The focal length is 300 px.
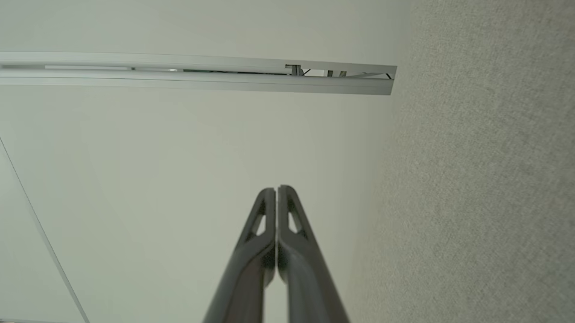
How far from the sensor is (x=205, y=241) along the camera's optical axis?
87.4cm

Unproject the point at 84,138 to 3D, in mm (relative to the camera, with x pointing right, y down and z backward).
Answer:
(-521, -60, -736)

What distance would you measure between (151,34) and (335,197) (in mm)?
598

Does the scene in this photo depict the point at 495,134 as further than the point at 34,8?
No

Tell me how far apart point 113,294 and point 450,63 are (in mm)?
1147

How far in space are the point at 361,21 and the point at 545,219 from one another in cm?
58.6

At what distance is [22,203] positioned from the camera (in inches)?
31.79

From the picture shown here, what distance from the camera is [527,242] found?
0.519 ft

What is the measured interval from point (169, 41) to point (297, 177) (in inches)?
17.44

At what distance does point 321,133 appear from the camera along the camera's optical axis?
74.1cm

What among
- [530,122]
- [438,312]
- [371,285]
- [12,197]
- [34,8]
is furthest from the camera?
[12,197]

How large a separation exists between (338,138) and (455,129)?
0.522m

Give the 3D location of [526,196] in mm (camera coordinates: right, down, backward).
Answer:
(127, 19, -161)

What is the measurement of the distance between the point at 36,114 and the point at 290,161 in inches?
25.59

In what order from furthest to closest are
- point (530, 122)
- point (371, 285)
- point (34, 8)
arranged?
point (34, 8), point (371, 285), point (530, 122)

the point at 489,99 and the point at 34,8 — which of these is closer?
the point at 489,99

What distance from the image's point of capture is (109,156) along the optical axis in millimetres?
756

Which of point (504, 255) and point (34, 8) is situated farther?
point (34, 8)

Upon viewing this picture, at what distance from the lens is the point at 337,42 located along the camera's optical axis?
65.6 cm

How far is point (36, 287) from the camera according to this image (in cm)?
94.1

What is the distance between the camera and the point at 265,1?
0.622 metres

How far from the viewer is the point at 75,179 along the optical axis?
782 millimetres

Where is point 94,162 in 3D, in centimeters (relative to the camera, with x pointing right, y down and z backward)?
(-51.3, 0.2, -76.2)
